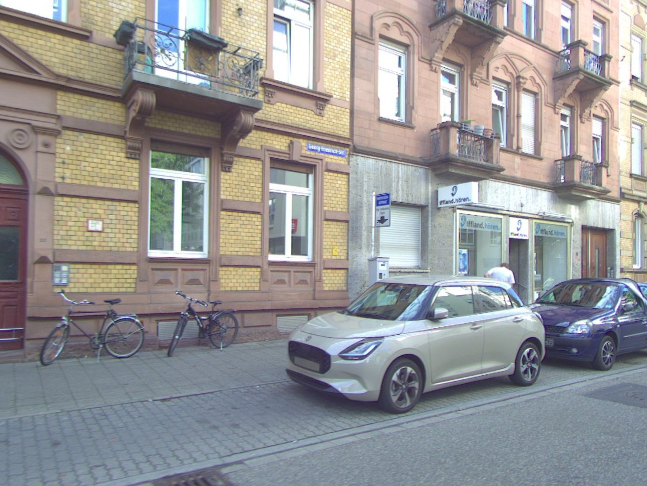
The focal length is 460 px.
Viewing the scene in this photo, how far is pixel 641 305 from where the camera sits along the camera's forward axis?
8.73 m

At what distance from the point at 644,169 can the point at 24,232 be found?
22920mm

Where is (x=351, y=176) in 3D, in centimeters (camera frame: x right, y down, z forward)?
(63, -151, 1096)

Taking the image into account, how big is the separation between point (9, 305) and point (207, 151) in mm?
4312

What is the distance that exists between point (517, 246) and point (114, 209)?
12377 mm

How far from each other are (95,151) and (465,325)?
21.2 feet

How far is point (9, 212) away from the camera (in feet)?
23.2

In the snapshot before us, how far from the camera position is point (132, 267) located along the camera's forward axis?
7.95 m

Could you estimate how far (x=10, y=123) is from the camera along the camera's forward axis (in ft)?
22.8

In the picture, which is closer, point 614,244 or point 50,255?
point 50,255

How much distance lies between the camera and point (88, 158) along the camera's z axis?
760 centimetres

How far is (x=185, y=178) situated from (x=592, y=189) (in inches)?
559

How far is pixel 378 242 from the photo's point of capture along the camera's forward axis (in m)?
11.7

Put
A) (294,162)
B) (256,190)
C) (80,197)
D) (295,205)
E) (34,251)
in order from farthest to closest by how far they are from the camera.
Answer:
(295,205)
(294,162)
(256,190)
(80,197)
(34,251)

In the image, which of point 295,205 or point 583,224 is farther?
point 583,224

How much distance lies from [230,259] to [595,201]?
14.9 meters

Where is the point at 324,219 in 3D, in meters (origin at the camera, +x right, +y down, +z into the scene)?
(0.00, -0.50, 10.49)

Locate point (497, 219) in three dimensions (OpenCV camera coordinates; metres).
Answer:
(5.20, -0.66, 14.27)

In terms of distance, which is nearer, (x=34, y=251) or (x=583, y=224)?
(x=34, y=251)

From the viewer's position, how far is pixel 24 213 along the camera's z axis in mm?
7019

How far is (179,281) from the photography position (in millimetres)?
8523

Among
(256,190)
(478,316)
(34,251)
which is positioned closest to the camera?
(478,316)

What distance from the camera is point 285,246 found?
33.1 ft
